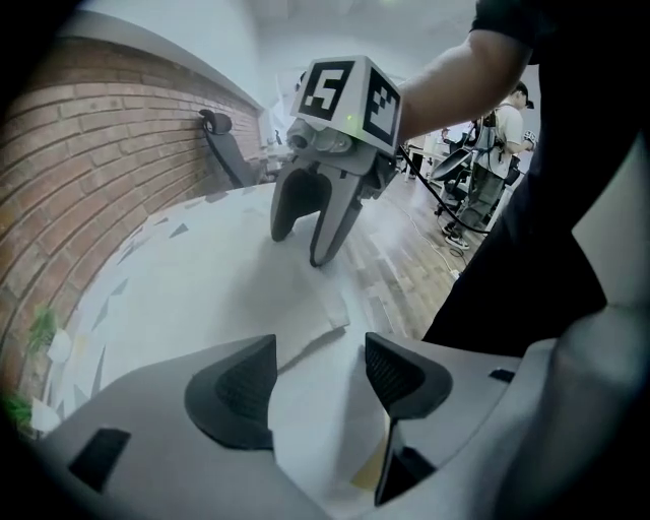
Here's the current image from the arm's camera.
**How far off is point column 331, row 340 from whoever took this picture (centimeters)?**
Roughly 11.2 cm.

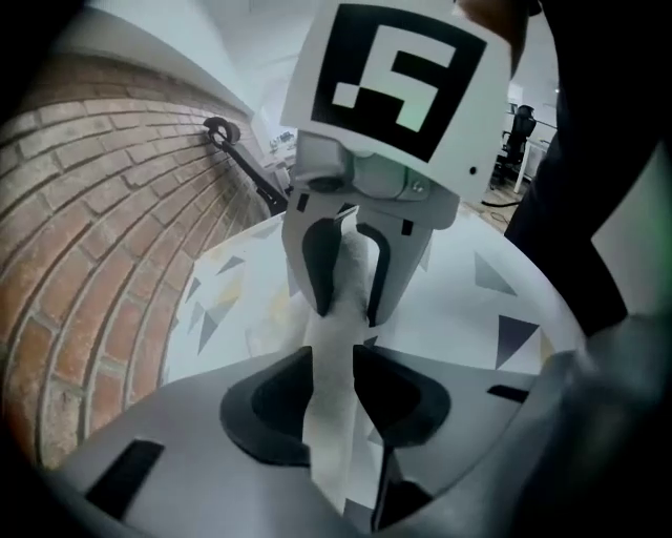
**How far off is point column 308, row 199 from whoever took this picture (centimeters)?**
Roughly 11.7 cm.

